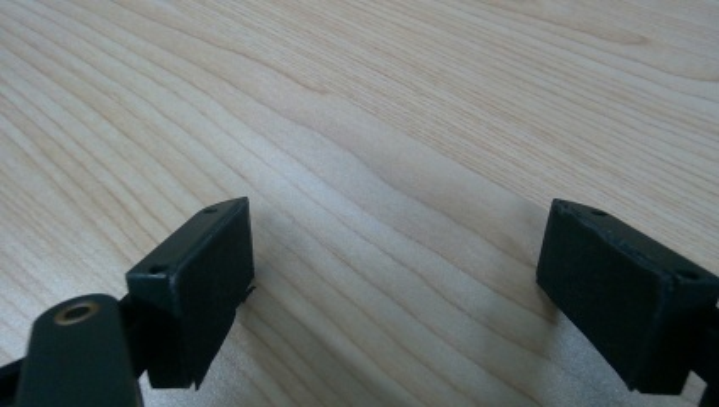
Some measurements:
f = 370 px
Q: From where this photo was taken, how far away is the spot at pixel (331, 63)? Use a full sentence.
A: The camera sees the spot at pixel (331, 63) at a depth of 14.2 cm.
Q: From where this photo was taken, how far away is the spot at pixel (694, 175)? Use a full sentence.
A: The camera sees the spot at pixel (694, 175) at a depth of 11.7 cm.
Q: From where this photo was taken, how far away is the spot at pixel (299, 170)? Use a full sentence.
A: The camera sees the spot at pixel (299, 170) at a depth of 11.9 cm.
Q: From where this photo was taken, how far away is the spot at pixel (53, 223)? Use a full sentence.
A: The camera sees the spot at pixel (53, 223) at a depth of 11.1 cm.
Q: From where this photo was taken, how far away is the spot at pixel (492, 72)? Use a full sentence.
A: The camera sees the spot at pixel (492, 72) at a depth of 13.9 cm.
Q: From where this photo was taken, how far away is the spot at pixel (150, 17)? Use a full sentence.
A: The camera sees the spot at pixel (150, 17) at a depth of 15.6 cm.
